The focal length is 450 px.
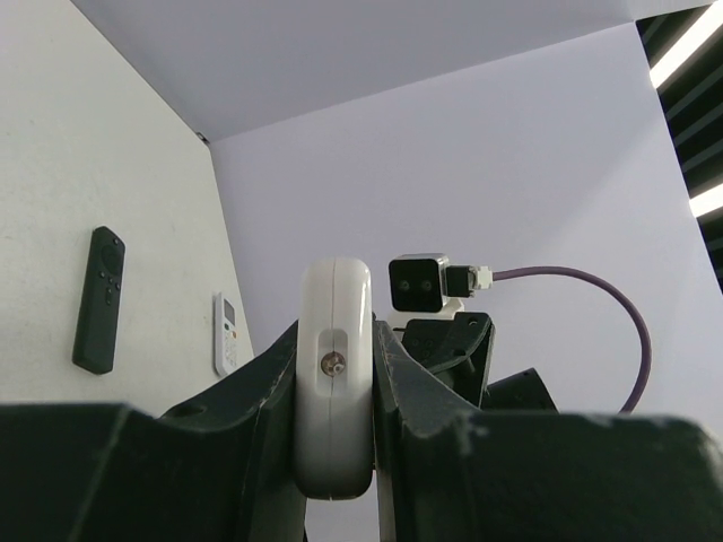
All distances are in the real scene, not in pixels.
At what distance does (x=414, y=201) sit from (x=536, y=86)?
0.352 metres

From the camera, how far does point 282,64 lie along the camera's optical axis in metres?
0.790

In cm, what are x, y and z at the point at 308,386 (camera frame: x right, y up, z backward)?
(-1.0, -2.3, -9.2)

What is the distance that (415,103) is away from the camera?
3.047 ft

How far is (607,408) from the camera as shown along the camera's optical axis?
2.607 feet

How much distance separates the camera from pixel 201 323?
2.109 feet

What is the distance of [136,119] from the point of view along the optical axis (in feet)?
2.032

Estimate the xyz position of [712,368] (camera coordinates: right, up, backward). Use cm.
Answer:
(63.5, -16.6, -78.9)

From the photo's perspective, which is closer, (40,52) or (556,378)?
(40,52)

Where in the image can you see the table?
[90,136]

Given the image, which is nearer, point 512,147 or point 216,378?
point 216,378

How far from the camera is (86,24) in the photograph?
21.86 inches

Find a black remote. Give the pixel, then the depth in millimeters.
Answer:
(98, 299), 409 millimeters

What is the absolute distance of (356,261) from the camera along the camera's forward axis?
10.5 centimetres

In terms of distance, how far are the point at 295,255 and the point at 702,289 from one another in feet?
2.528

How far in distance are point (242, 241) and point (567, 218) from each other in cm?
64.7

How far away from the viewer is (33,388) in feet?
1.060

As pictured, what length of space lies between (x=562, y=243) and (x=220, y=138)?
0.732 m

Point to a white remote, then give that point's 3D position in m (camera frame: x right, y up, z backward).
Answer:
[227,334], at (-0.202, -0.090, -0.681)

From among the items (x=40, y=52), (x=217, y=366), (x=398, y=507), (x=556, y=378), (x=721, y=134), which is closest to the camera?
(x=398, y=507)
